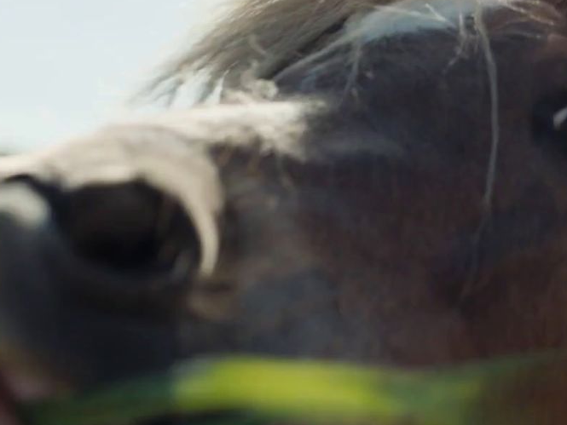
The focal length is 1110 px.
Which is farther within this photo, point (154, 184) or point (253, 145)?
point (253, 145)

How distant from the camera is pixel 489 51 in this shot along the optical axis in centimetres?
199

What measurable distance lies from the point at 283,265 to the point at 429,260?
1.12ft

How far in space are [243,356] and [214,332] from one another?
7 cm

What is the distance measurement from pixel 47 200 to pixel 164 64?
146 centimetres

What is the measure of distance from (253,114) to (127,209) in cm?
49

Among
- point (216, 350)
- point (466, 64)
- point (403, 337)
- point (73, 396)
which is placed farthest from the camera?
point (466, 64)

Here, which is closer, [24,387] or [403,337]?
[24,387]

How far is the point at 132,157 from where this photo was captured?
1.31 meters

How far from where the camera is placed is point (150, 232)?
1249 mm

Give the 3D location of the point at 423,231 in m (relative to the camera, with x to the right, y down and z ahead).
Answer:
(0.22, 0.03, 1.76)

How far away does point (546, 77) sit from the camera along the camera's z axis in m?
2.04

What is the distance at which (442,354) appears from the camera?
1734 mm

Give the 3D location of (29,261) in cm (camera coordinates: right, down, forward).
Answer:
(-25, 5, 114)

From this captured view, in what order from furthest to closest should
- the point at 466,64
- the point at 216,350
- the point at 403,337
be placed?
the point at 466,64 → the point at 403,337 → the point at 216,350

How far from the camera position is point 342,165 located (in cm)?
168

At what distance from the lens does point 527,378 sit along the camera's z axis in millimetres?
1905

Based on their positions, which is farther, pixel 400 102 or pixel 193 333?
pixel 400 102

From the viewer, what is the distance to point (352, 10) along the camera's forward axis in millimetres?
2268

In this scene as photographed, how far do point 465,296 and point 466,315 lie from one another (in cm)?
3

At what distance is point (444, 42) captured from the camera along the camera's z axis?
2.01 metres

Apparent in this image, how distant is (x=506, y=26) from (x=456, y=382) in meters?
1.19

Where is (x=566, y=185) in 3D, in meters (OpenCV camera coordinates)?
(0.51, -0.05, 1.98)
